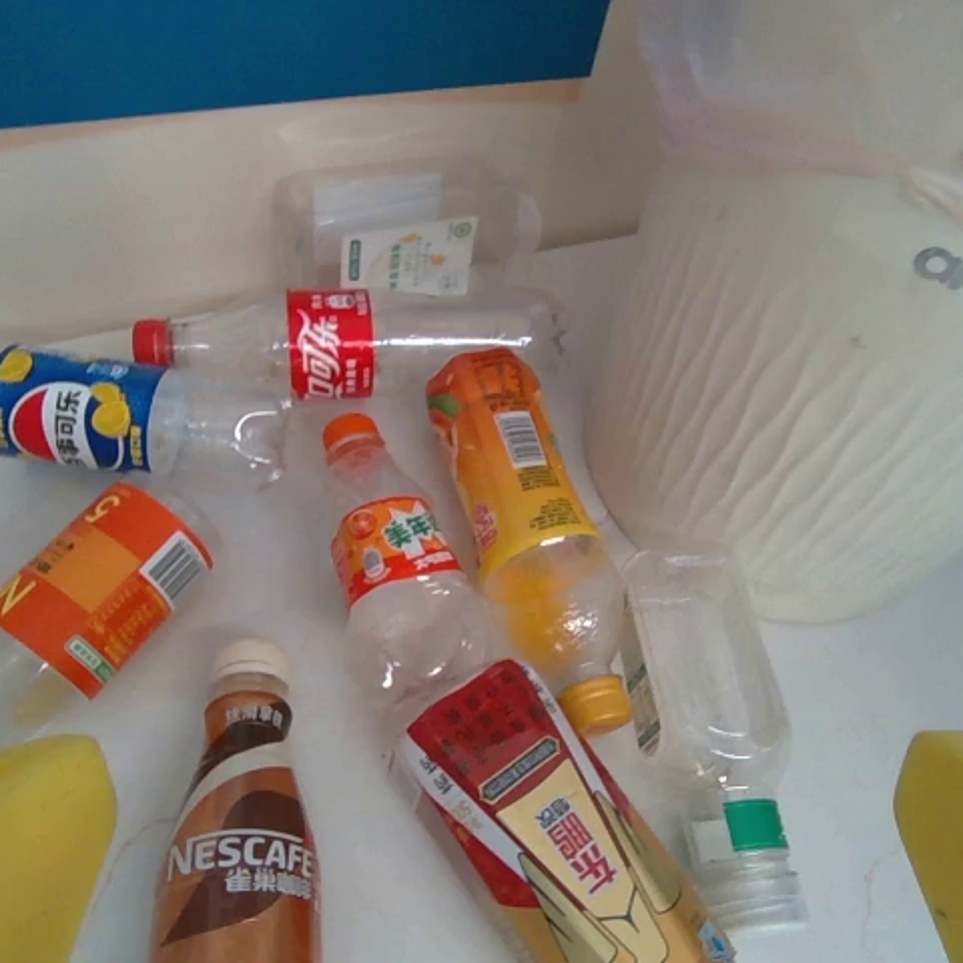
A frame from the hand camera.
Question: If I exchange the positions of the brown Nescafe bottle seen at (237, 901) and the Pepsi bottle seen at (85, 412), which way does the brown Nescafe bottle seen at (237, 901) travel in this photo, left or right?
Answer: left

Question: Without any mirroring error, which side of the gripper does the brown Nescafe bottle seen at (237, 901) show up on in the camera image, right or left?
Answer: left

